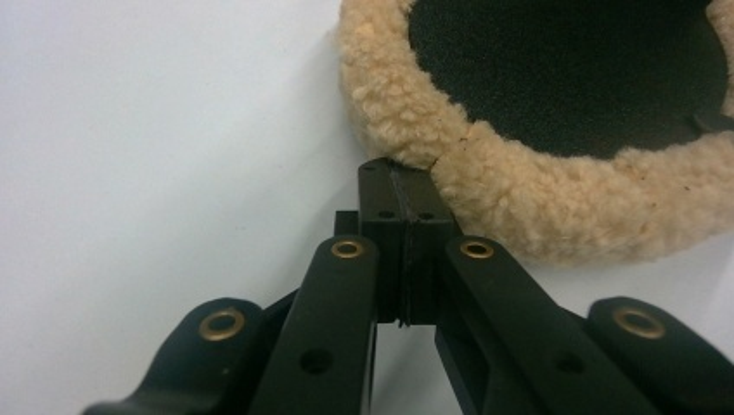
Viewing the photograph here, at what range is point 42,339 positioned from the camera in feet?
0.31

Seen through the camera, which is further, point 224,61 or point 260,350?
point 224,61

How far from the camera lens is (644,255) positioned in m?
0.10

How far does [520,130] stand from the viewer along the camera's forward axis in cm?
10.2

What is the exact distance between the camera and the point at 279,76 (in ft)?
0.44

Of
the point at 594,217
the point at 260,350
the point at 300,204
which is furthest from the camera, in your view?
the point at 300,204

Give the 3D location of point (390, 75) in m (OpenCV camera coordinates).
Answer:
(0.007, -0.036, 0.101)

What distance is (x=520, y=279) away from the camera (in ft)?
0.21

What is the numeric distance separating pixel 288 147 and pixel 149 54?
6.8 centimetres

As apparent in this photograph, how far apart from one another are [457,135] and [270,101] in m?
0.07

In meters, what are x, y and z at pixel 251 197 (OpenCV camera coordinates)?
(-0.034, -0.003, 0.113)

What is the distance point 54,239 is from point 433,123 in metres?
0.11

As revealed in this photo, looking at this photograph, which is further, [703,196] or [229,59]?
[229,59]

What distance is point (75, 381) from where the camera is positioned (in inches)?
3.59

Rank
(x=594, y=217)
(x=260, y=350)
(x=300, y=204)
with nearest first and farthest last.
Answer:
(x=260, y=350) → (x=594, y=217) → (x=300, y=204)

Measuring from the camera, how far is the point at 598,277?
9.6 centimetres

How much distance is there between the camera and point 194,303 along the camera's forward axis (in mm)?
100

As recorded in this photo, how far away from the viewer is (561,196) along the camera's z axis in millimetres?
92

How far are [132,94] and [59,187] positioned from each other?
3.9 centimetres

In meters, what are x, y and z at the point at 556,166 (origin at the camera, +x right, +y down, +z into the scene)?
(0.049, -0.010, 0.095)

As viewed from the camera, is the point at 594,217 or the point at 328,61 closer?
the point at 594,217

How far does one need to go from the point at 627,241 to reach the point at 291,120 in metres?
0.10
